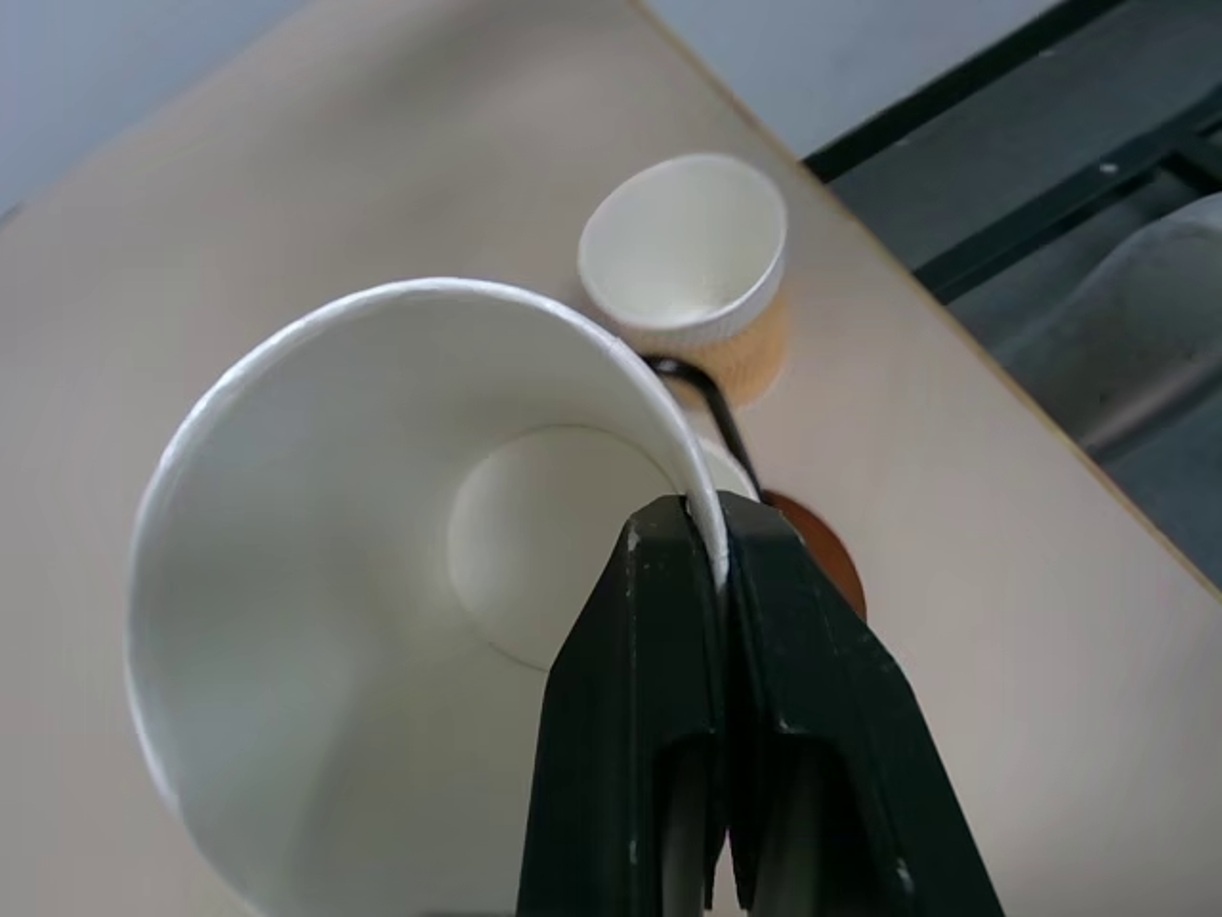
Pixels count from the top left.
Question: The paper cup at (669, 243) is how far from the camera?
Answer: 29.5 cm

Question: How wide is the paper cup at (669, 243) where the fingers would close on it?
Answer: 8.0 cm

